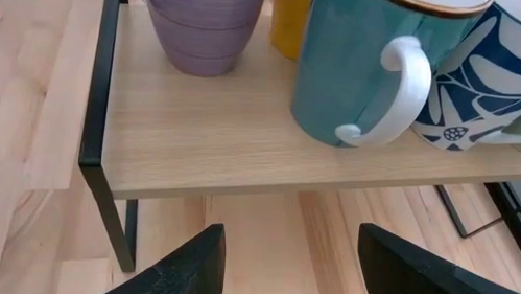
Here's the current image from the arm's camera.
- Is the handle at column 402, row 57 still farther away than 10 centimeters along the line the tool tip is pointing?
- No
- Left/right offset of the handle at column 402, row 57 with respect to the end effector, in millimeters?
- 58 millimeters to the right
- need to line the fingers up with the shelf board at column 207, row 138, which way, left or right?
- Left
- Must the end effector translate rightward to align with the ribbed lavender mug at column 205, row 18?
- No
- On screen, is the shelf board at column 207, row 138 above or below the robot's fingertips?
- Above
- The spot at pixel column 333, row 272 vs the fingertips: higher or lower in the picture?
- Lower
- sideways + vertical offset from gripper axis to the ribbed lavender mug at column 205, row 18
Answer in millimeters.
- 50 millimeters to the left, 75 millimeters up
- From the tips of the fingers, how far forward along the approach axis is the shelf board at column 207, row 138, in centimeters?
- 13.9 centimeters
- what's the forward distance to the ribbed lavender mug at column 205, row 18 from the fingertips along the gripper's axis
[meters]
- 0.148 meters
